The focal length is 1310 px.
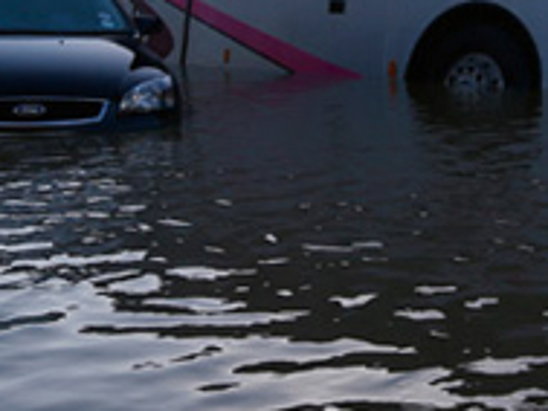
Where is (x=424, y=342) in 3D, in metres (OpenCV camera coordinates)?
(0.40, 0.37, 3.52)

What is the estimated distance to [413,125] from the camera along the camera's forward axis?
9.25 m

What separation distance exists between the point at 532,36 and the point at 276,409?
8.01 m

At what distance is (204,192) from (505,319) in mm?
2913

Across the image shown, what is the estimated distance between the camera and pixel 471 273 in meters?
4.39

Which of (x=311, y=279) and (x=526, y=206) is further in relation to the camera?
(x=526, y=206)

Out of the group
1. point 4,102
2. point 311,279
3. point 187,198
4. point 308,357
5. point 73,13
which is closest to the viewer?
point 308,357

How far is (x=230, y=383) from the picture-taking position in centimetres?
321

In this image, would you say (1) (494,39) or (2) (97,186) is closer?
(2) (97,186)

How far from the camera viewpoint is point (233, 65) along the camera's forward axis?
14.3 m

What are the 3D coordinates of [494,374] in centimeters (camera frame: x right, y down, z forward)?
(53, 41, 318)

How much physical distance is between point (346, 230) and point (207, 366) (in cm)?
202

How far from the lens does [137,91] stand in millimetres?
8520

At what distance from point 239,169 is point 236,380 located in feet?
13.3

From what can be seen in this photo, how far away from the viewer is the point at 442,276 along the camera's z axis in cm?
437

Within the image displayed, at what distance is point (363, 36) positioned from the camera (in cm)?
1245

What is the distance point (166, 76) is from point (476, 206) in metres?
3.49

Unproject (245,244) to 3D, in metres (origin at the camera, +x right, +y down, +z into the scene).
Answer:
(-0.10, 0.15, 5.08)

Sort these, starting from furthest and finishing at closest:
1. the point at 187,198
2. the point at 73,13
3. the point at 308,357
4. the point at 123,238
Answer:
the point at 73,13 → the point at 187,198 → the point at 123,238 → the point at 308,357

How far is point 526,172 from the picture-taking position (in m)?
6.85

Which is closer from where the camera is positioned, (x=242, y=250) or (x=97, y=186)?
(x=242, y=250)

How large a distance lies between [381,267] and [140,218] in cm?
148

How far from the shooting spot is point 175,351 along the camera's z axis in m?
3.54
